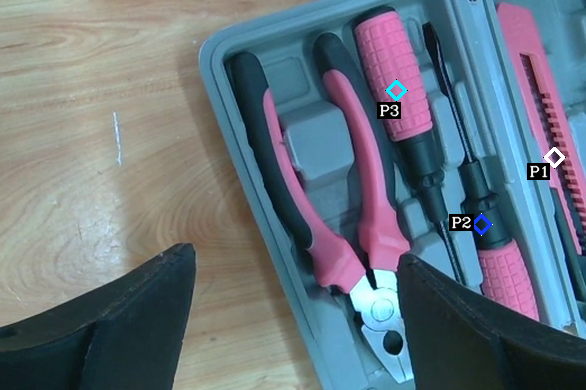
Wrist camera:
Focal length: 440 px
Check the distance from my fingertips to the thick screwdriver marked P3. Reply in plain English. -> Approximately 9.1 cm.
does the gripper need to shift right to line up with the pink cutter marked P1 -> yes
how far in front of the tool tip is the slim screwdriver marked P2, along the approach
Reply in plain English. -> Looks like 4.6 cm.
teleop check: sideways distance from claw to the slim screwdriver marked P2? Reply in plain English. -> For the slim screwdriver marked P2: 8.7 cm right.
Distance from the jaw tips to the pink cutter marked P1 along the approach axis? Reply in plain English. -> The pink cutter marked P1: 7.8 cm.
